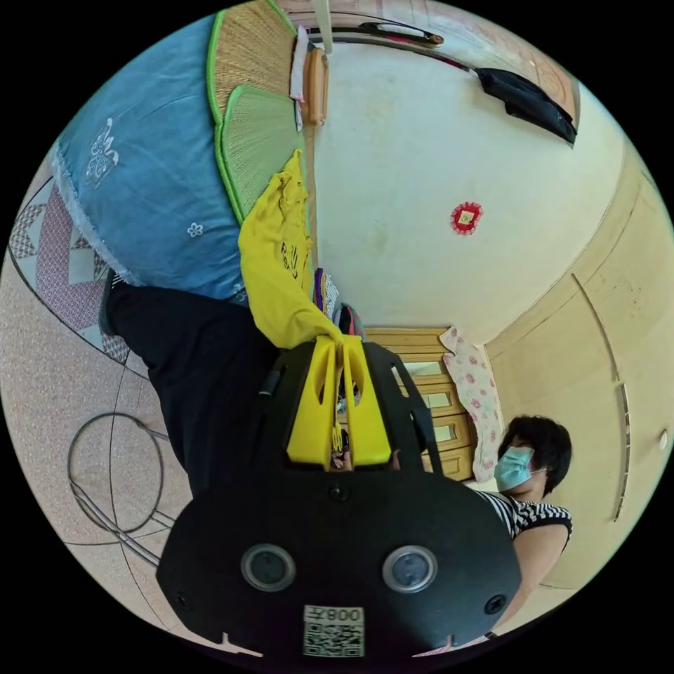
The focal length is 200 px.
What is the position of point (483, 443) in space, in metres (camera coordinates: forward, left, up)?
(1.637, -1.586, -1.113)

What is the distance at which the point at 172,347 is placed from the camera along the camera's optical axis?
24.7 centimetres

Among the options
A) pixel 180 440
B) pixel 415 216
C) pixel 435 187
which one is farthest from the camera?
pixel 415 216

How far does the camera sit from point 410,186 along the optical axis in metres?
0.986

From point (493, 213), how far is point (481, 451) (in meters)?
2.299

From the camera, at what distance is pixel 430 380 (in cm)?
217.4

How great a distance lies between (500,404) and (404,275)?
2836mm

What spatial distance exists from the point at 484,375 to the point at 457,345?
1.829 feet

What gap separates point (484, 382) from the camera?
2.080 m

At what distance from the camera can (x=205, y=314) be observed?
0.917 ft

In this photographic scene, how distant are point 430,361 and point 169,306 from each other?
246.1 centimetres

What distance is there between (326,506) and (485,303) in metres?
2.770

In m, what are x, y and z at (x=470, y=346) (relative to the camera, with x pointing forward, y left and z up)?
(2.350, -1.813, -0.065)

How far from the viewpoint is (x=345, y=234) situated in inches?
53.61

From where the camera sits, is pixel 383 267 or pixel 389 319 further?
pixel 389 319

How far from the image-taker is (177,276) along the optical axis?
10.66 inches

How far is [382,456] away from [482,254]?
6.734 ft

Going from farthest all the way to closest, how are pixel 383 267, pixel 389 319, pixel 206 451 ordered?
pixel 389 319 > pixel 383 267 > pixel 206 451

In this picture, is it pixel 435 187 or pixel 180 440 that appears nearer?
pixel 180 440

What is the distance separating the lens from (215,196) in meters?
0.187

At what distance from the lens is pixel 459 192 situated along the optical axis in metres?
0.960

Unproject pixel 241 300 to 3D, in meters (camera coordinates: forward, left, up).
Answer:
(0.351, 0.190, 0.080)

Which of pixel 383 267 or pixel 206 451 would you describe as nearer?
pixel 206 451
